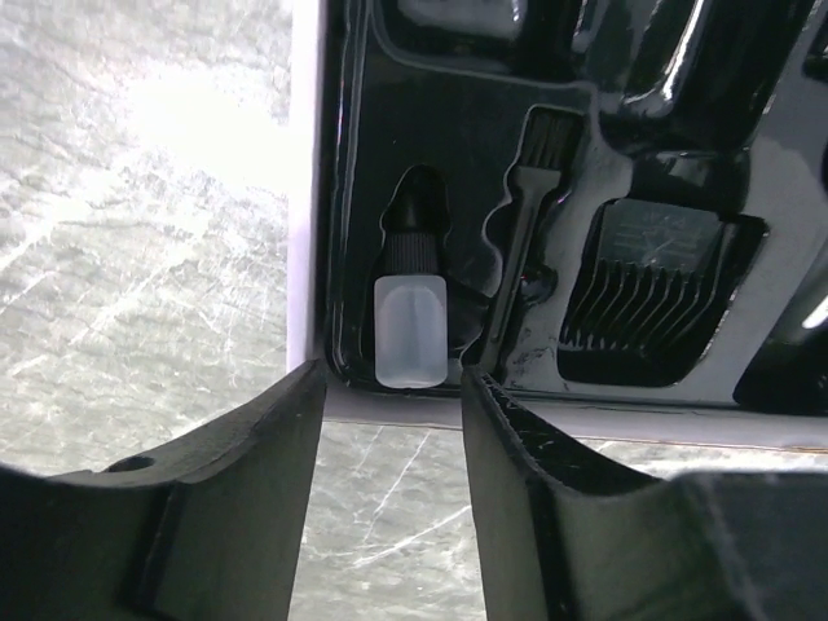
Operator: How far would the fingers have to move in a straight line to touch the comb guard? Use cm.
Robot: 8.3
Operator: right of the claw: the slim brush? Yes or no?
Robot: yes
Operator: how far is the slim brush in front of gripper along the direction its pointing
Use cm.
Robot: 2.0
